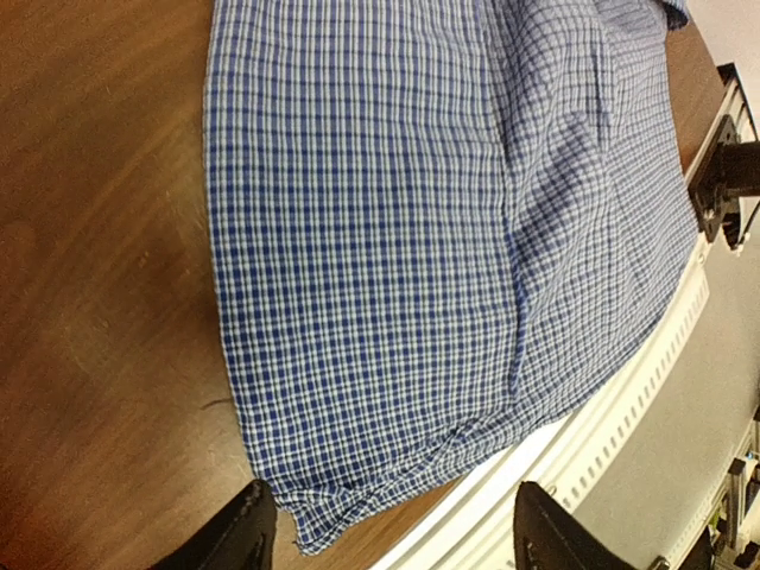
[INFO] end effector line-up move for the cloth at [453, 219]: Right: 3 centimeters and up: 4 centimeters.
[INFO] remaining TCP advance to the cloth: 14 centimeters.
